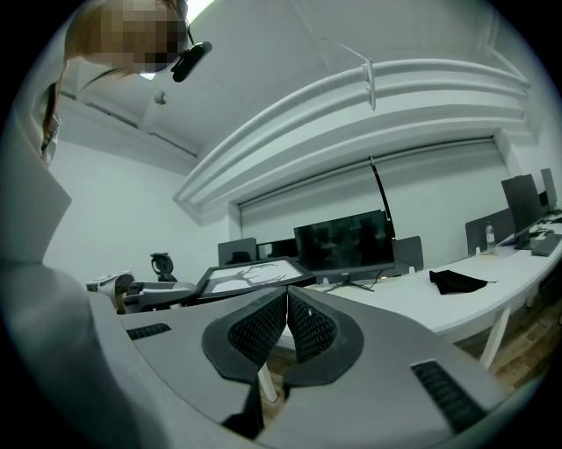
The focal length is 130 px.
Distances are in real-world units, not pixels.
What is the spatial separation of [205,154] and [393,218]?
306.2 centimetres

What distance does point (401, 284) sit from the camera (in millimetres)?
575

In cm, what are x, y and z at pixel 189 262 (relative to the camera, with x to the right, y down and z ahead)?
(-149.9, 61.6, 173.1)

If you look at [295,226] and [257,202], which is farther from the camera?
[257,202]

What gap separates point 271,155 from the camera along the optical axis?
123.4cm

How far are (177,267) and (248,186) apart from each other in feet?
5.20

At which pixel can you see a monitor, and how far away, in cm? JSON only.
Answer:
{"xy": [343, 242], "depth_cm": 76.8}

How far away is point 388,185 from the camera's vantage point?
975 millimetres

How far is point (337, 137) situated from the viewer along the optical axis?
101.6 centimetres

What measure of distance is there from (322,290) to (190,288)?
2.793 ft

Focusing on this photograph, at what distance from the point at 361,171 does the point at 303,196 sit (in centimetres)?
62.7

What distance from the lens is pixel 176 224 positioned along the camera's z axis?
1708 millimetres

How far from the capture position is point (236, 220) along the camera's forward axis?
5.704ft

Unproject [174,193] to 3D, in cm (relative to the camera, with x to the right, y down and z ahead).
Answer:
(-168.8, -44.6, 162.1)

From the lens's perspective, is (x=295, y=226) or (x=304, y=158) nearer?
(x=304, y=158)

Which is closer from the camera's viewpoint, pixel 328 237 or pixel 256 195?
pixel 328 237

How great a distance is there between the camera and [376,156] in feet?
3.32

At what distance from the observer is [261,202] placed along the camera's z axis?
1.65 m
